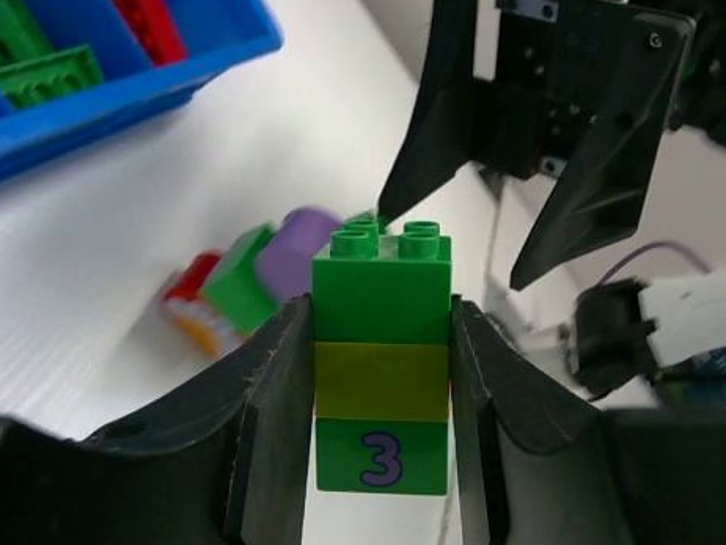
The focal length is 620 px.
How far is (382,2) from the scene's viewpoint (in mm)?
709

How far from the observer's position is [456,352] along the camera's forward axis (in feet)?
0.402

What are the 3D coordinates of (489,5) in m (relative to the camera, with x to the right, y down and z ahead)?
(0.144, -0.305, 0.676)

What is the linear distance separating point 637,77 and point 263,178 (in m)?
0.277

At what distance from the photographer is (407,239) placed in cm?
14.2

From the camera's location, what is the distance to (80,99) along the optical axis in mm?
245

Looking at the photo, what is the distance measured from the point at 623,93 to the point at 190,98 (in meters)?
0.276

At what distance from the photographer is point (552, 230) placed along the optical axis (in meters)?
0.251

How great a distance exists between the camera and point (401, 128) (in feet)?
2.115

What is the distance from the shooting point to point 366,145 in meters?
0.577

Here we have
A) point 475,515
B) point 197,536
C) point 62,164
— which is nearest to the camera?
point 197,536

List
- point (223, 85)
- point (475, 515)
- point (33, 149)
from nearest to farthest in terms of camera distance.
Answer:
point (475, 515) < point (33, 149) < point (223, 85)

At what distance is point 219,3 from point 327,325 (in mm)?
294

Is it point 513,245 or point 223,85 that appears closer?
point 223,85

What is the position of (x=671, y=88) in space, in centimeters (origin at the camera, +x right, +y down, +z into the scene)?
(13.0, -7.7, 24.4)

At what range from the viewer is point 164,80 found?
0.283m

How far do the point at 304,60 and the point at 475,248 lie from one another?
0.940ft

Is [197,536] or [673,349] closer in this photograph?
[197,536]

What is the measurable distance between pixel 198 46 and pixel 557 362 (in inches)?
16.08

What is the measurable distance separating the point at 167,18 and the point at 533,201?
1.961 ft

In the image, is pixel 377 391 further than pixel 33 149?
No

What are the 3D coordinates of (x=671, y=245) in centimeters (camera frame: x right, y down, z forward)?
(42.8, -3.7, 82.0)

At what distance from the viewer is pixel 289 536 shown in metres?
0.114
